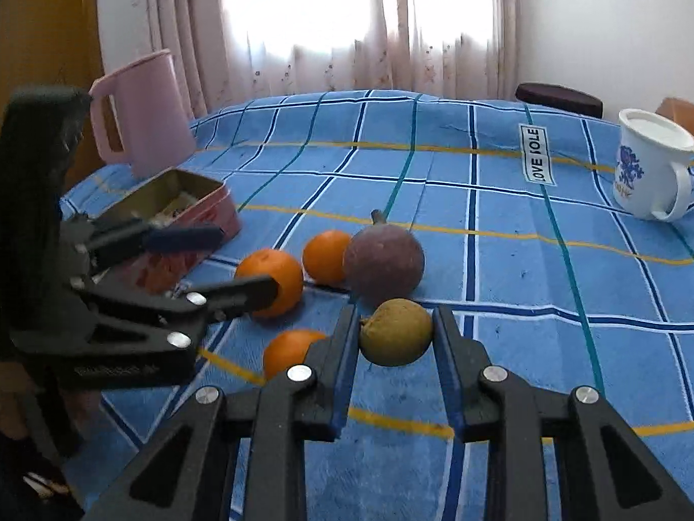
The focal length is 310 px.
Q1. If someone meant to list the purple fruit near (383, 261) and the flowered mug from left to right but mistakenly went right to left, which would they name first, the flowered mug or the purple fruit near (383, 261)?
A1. the flowered mug

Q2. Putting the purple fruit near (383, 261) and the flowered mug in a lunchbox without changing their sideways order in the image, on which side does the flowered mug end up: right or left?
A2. right

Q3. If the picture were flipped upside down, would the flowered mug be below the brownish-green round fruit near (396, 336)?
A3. yes

